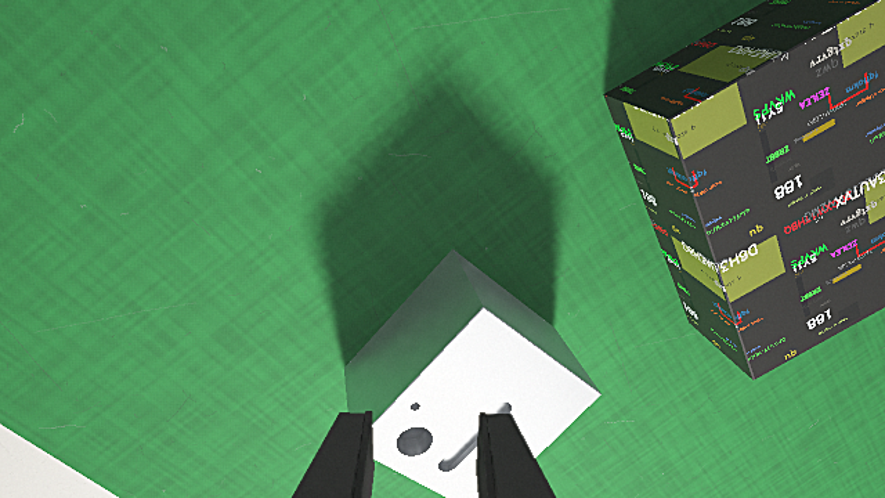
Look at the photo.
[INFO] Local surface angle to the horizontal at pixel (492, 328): 0°
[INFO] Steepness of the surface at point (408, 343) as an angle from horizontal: 90°
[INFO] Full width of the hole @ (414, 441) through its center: 2 cm
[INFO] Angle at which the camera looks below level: 63°
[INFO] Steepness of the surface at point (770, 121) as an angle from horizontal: 0°
